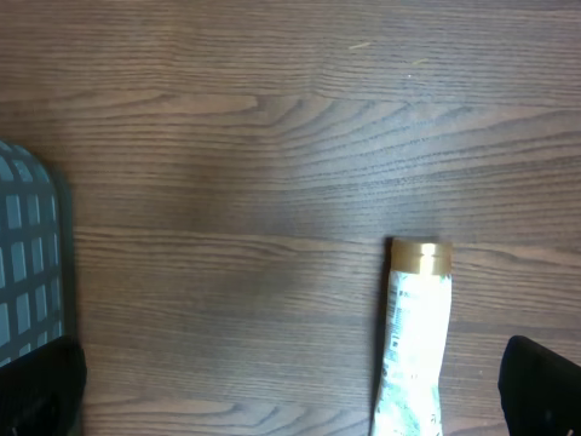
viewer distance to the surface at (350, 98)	35.1cm.
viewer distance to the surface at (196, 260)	36.7cm.
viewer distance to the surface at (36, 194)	29.9cm.
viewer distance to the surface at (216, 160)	35.9cm.
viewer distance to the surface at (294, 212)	36.0cm.
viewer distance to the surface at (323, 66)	35.0cm.
